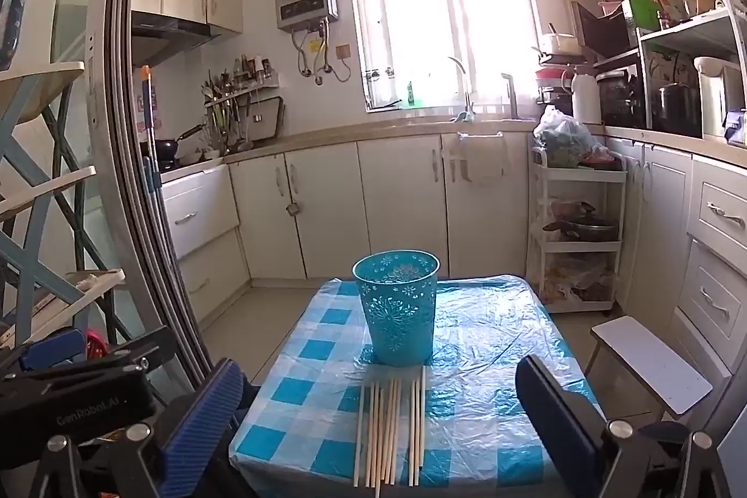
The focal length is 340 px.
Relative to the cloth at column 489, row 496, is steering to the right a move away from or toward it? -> Toward
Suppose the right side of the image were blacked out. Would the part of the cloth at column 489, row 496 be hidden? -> Yes
